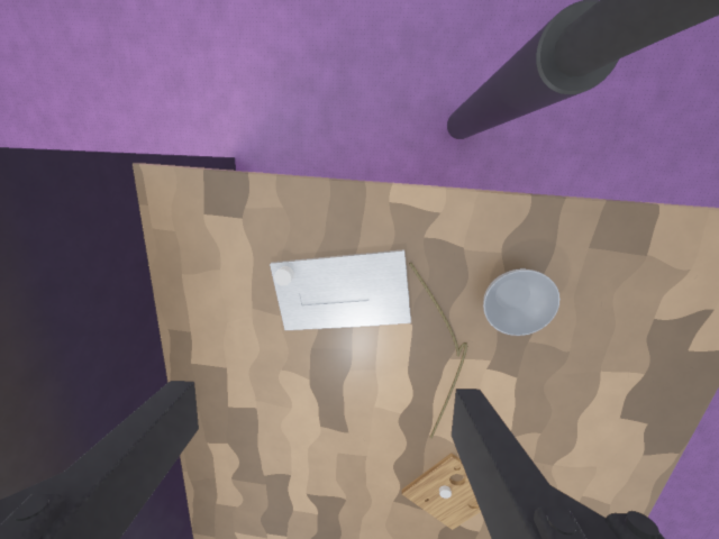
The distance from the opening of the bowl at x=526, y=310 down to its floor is 33 millimeters.
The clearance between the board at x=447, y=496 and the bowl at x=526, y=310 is 276 millimeters.
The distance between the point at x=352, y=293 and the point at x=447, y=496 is 439 millimeters.
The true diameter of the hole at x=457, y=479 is 30 millimeters.
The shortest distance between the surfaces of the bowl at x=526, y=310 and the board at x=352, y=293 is 105 millimeters.
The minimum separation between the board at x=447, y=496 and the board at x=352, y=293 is 280 millimeters.
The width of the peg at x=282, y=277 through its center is 26 millimeters.
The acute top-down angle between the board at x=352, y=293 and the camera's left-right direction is 7 deg.
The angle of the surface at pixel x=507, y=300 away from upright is 90 deg.
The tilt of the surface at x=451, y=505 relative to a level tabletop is 0 deg.
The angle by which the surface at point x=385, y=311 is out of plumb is 90 deg.
